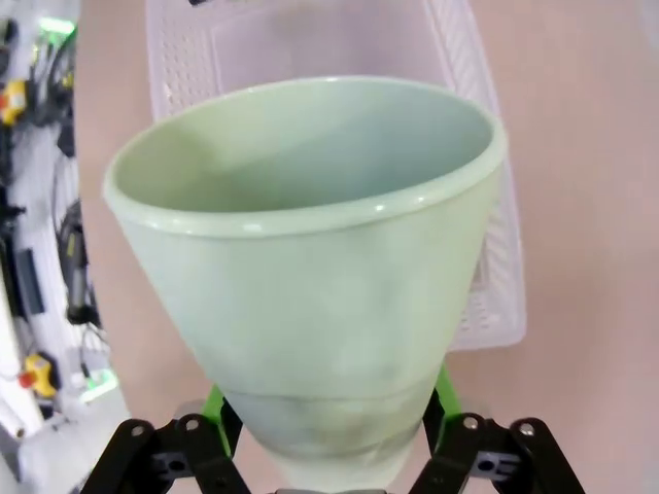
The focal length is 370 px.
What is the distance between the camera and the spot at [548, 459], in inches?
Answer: 2.9 inches, roughly.
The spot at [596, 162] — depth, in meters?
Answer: Roughly 0.220 meters.
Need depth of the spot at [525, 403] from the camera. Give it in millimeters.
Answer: 263 millimeters or so.
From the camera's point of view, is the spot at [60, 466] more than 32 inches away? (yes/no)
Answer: no
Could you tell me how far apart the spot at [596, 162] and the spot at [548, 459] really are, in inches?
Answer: I get 9.3 inches.
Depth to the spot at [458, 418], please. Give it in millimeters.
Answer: Estimated at 97 millimeters.
